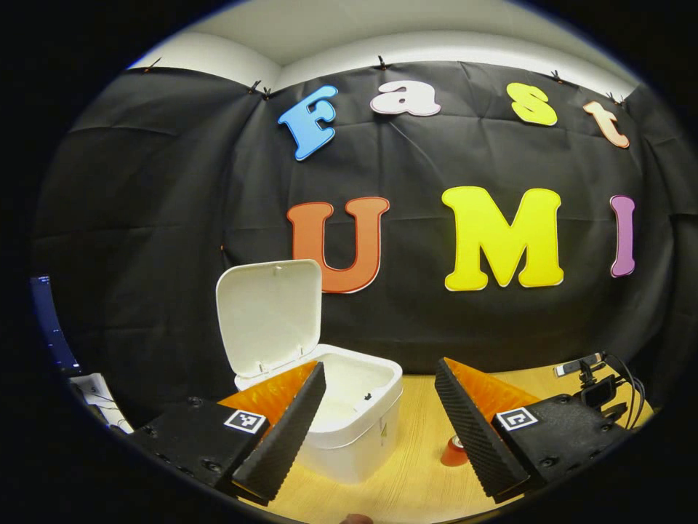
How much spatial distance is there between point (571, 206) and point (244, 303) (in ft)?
2.537

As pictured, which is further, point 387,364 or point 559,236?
point 559,236

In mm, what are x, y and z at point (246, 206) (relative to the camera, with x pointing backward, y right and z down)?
(-709, -347, -209)

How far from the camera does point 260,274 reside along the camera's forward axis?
287 millimetres

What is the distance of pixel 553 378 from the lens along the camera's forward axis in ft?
1.334

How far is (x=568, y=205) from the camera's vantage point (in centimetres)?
39.8

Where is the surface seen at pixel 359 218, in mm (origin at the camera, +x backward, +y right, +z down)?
(-606, 26, -130)

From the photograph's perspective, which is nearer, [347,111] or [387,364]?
[387,364]

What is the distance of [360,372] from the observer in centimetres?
36.2

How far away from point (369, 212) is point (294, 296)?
351 millimetres

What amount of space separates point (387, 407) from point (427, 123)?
0.773 metres

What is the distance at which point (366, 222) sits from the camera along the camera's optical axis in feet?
1.966

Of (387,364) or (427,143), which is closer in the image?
(387,364)

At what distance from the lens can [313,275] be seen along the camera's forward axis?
37.1cm

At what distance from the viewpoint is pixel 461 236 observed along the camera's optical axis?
51.0 cm

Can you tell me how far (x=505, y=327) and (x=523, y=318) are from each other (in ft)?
0.177

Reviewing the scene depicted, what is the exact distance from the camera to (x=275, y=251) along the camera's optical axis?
68.5cm
